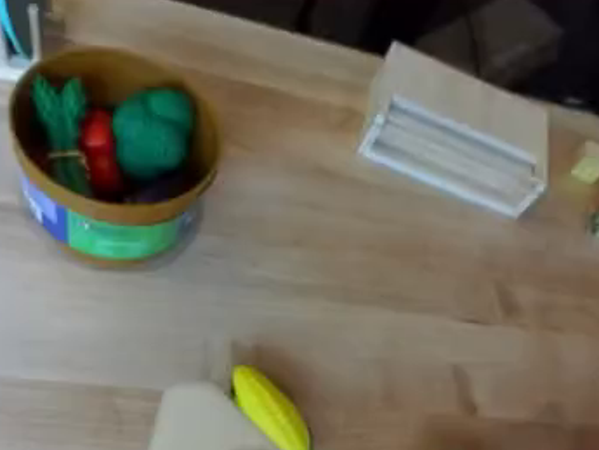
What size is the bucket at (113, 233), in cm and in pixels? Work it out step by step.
Real size ≈ 15.5 cm
Edges: (95, 47), (141, 261)
Apparent size = √((141 − 95)² + (261 − 47)²) = 219 px
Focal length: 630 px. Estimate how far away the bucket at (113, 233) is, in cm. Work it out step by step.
Depth = focal length × real size / apparent size = 630 × 15.5 / 219 = 44.6 cm
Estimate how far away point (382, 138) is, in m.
0.627
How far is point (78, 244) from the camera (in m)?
0.446
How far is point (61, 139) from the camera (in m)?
0.433
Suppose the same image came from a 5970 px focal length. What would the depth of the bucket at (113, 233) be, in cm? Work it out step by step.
Depth = focal length × real size / apparent size = 5970 × 15.5 / 219 = 422.5 cm
